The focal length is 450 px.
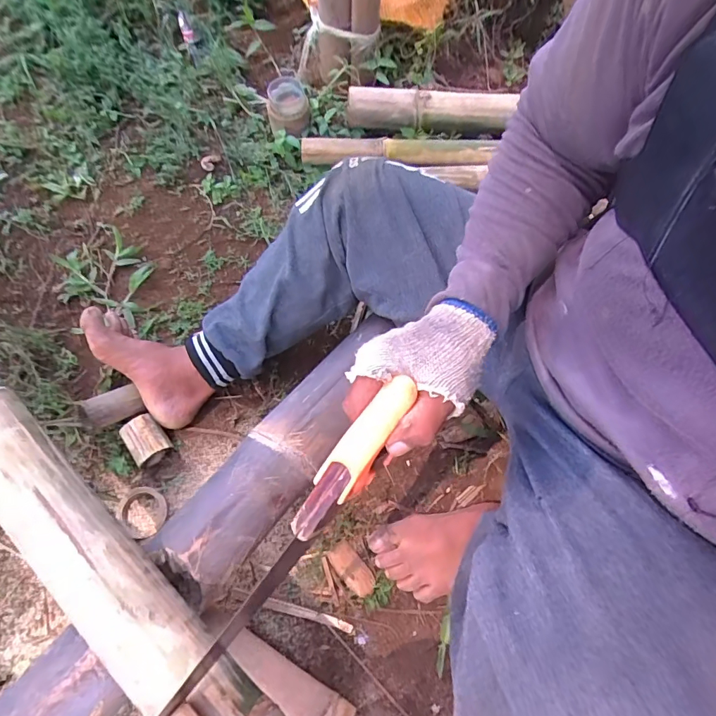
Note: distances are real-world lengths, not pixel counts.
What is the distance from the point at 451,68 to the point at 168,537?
3.388ft

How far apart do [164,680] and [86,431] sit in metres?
0.408

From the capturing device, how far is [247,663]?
1.657 ft

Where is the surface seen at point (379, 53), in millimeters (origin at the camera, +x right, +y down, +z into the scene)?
(42, -602, 883)

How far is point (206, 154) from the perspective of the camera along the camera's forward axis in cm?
85.7

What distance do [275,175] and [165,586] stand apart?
711 millimetres

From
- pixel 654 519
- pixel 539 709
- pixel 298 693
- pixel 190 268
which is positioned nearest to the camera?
pixel 539 709

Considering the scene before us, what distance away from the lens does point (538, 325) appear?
39.0 cm

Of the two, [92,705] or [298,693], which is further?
[298,693]

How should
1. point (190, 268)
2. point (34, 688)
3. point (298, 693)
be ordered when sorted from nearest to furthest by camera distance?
point (34, 688) < point (298, 693) < point (190, 268)

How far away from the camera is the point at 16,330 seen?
67.8 centimetres

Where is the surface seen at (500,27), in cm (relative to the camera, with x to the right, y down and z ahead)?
(29.3, -68.1, 92.2)

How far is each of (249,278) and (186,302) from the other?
202 millimetres

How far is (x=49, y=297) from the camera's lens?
77.6 cm

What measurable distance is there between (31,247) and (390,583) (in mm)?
837

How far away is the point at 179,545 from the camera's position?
0.475 m

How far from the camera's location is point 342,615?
22.45 inches

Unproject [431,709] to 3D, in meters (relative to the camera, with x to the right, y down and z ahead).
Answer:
(0.087, 0.417, 0.530)

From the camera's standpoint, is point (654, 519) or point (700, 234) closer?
point (700, 234)

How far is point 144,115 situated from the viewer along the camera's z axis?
94.0 cm

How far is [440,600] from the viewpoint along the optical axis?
56.9 cm

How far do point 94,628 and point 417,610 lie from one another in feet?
1.186
